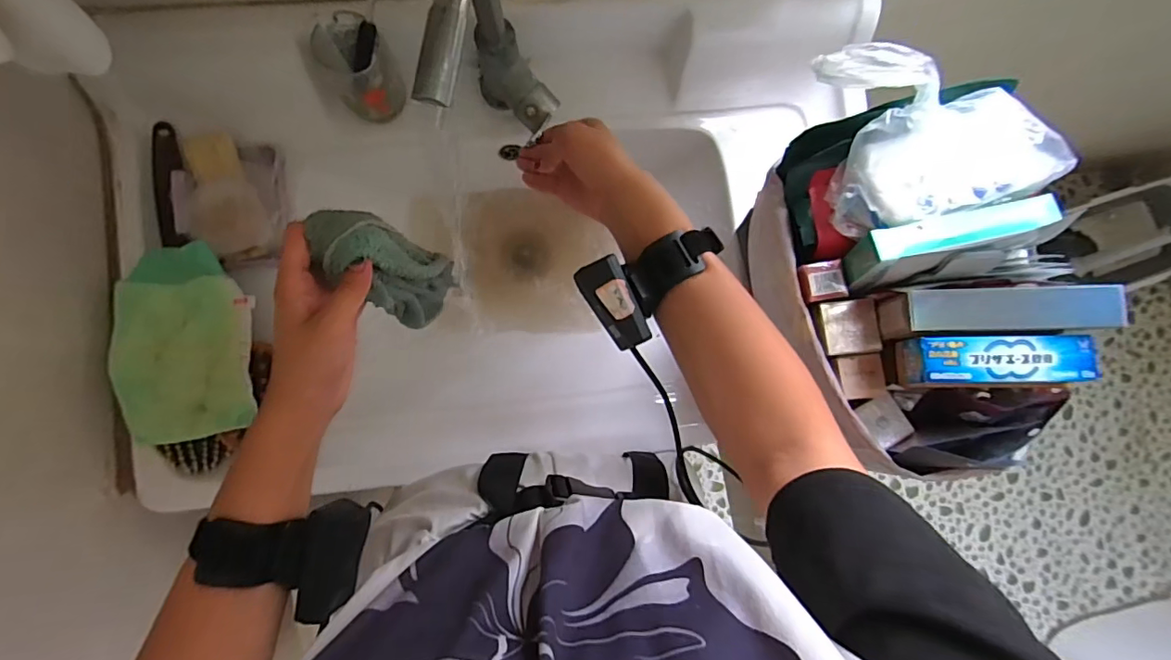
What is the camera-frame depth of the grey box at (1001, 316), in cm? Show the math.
Edge pixels: (876, 316), (1127, 304)
Real size parallel to the image plane: about 17.3 cm
Apparent size = sqrt((1127 - 876)^2 + (316 - 304)^2) = 251 px
Focal length: about 530 px
Distance = focal length * real size / apparent size = 530 * 17.3 / 251 = 36.5 cm
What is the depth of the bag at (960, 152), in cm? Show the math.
Edge pixels: (842, 164), (1077, 162)
Real size parallel to the image plane: about 16.3 cm
Apparent size = sqrt((1077 - 842)^2 + (164 - 162)^2) = 235 px
Distance = focal length * real size / apparent size = 530 * 16.3 / 235 = 36.8 cm
